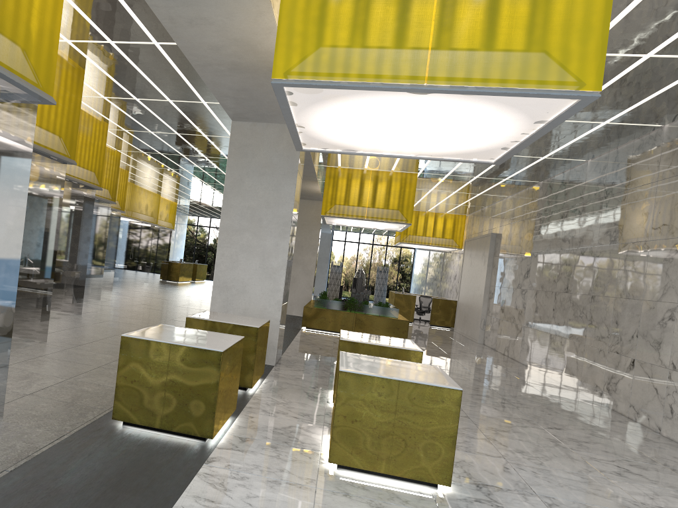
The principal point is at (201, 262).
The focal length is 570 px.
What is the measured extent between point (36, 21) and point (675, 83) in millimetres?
9980

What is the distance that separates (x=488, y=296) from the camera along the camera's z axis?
75.6 ft

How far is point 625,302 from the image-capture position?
12033 millimetres

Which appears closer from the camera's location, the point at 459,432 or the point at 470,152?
the point at 470,152

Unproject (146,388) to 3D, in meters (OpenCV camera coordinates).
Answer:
(-0.67, 1.53, 6.85)

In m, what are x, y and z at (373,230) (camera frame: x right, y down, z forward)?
(13.86, -2.59, 45.65)

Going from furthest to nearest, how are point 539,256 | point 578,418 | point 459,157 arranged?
1. point 539,256
2. point 578,418
3. point 459,157

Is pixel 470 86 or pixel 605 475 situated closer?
pixel 470 86

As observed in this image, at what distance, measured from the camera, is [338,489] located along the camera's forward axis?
19.2 ft

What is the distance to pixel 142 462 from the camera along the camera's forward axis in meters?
5.95

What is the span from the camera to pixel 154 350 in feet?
22.4

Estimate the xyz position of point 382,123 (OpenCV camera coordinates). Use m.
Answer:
(2.27, -1.74, 7.07)

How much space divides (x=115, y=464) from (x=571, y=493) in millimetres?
5252

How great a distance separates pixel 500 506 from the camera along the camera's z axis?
232 inches

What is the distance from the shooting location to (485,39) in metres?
5.45

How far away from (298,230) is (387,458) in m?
20.4

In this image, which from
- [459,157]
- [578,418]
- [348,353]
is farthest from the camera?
[578,418]

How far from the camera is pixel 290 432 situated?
7.64m

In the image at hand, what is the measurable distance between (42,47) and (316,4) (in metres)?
3.12

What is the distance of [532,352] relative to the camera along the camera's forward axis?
56.8 ft

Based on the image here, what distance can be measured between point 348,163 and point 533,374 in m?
8.42

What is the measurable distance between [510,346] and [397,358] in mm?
13006

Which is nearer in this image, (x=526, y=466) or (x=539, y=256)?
(x=526, y=466)
